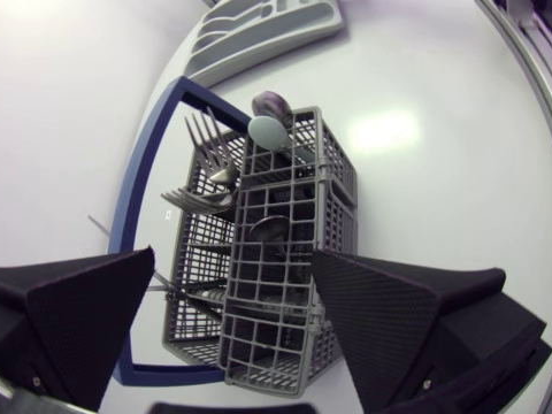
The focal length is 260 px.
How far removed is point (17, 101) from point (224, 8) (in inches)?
23.58

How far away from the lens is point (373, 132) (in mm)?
294

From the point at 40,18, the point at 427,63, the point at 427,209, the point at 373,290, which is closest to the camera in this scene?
the point at 373,290

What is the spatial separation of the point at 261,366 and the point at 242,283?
0.07m

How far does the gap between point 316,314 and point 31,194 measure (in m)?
0.65

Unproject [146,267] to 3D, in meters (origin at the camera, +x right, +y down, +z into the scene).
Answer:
(-0.048, 0.024, 0.089)

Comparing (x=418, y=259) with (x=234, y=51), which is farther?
(x=234, y=51)

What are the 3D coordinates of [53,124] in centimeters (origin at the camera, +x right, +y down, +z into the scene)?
(-55.3, -20.2, 45.4)

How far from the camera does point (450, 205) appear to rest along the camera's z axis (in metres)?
0.23

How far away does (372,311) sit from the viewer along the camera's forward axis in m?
0.07

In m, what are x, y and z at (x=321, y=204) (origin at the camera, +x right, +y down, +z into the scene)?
(0.031, -0.002, 0.173)

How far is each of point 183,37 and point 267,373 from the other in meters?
1.13

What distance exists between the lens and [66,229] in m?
0.49

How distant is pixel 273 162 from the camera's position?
21.0 centimetres

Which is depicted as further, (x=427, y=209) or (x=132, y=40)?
(x=132, y=40)

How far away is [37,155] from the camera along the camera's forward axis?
0.42 metres

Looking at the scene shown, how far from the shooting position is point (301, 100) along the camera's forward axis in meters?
0.37

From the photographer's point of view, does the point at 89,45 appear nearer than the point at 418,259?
No

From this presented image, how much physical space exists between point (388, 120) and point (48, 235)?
2.343 feet

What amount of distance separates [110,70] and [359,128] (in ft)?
2.41

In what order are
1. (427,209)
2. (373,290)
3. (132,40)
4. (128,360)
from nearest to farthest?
(373,290) → (128,360) → (427,209) → (132,40)

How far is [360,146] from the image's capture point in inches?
11.79

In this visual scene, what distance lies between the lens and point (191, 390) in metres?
0.31
